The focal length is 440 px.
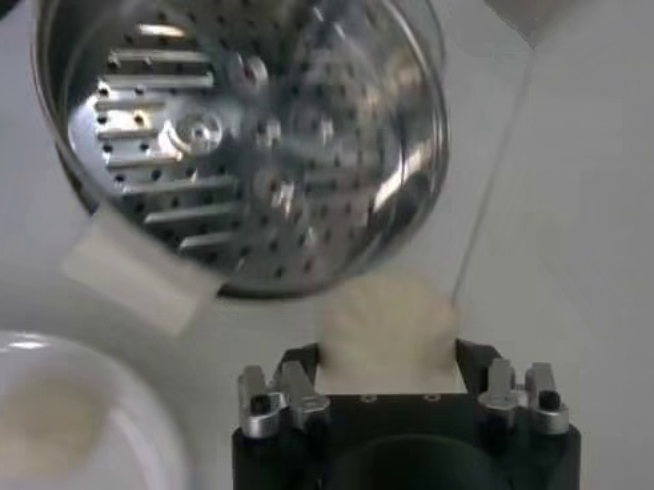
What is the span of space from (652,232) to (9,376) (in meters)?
0.572

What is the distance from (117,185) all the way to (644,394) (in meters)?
0.415

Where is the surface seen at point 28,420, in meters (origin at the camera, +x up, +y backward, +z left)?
(-0.151, -0.399, 0.256)

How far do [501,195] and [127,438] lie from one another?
541 mm

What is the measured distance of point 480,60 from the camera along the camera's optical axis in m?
0.714

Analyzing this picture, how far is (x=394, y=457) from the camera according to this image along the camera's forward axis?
12.6 cm

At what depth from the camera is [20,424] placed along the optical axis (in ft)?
1.303

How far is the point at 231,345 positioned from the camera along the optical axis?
477 millimetres

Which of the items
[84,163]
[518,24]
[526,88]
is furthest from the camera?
[518,24]

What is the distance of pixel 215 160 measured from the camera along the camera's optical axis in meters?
0.366

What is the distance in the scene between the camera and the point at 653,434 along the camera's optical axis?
0.277m

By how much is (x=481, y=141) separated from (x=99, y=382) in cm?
59.4

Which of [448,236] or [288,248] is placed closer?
[288,248]

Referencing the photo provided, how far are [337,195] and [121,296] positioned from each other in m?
0.193

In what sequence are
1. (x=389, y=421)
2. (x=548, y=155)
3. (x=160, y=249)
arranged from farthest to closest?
(x=548, y=155), (x=160, y=249), (x=389, y=421)

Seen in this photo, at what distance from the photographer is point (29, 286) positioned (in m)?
0.429

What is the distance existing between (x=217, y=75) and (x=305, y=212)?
0.453ft

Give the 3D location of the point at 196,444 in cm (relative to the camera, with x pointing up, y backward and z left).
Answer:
(-19.7, -44.2, 12.8)

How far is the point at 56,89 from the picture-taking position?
0.309 meters

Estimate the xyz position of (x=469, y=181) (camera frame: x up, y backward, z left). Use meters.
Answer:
(0.095, -0.647, -0.216)

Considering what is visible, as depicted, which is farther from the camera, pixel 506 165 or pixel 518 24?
pixel 518 24

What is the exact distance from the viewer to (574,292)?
40.7 centimetres

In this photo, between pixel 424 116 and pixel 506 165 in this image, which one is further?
pixel 506 165
